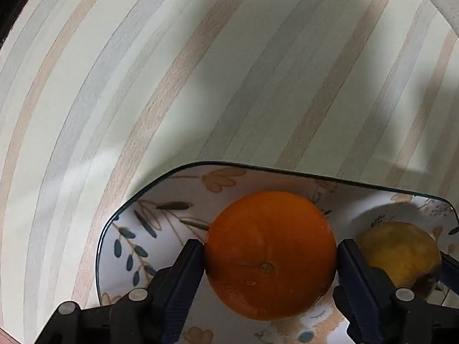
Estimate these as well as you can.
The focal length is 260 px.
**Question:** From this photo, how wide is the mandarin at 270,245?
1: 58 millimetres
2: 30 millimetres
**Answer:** 1

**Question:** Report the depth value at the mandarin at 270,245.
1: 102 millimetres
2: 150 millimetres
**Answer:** 1

